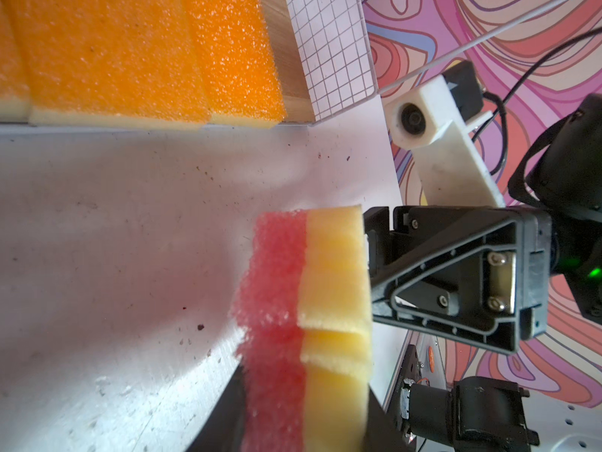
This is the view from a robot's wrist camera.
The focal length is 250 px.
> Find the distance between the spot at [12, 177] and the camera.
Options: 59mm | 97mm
97mm
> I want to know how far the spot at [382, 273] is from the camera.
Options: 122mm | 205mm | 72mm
122mm
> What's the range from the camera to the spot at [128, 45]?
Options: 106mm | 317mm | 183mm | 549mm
106mm
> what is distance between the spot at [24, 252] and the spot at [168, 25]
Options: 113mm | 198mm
113mm
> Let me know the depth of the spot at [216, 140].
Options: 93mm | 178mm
178mm
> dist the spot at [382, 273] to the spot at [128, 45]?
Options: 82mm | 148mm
148mm
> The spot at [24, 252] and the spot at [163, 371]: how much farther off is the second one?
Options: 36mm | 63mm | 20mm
36mm
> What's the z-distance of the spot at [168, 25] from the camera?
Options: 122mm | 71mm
122mm
